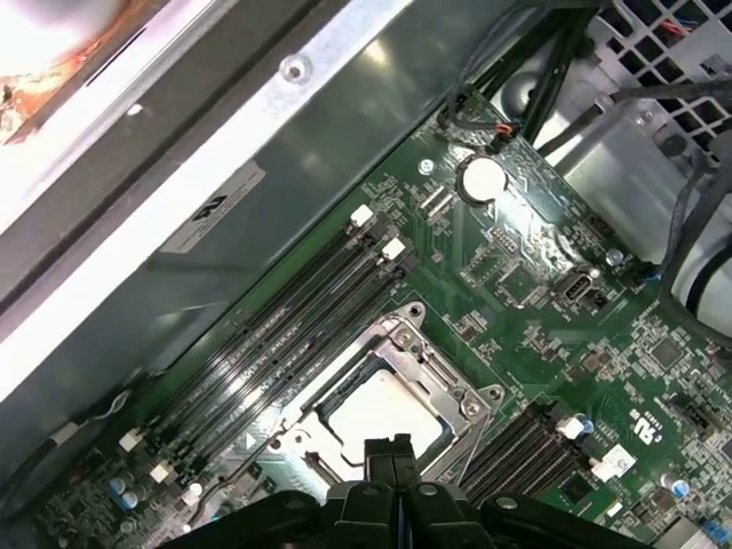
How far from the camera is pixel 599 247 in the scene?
21.9cm

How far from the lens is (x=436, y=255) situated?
21.9 centimetres

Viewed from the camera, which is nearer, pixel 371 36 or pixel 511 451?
pixel 371 36

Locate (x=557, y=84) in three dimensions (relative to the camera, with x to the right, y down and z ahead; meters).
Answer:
(0.097, -0.098, 0.225)

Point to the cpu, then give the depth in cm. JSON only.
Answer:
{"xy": [383, 405], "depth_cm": 21.2}

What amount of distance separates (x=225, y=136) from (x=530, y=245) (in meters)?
0.180

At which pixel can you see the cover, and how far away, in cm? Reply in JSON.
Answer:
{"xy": [440, 371], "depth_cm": 21.5}

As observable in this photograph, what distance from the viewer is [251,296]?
0.721 ft

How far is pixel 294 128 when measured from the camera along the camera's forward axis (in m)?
0.106

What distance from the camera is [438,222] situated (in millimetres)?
219

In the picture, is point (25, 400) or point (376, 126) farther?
point (376, 126)

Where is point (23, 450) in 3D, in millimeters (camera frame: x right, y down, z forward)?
(-118, 59, 156)

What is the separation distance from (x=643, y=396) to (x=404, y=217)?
146 millimetres

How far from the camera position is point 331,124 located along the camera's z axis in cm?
12.6

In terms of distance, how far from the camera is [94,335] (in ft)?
0.380

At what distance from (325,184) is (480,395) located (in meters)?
0.124

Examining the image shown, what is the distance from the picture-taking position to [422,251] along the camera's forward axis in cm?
21.9

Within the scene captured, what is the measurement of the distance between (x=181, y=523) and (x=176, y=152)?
215 mm

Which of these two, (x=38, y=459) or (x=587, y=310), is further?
(x=587, y=310)
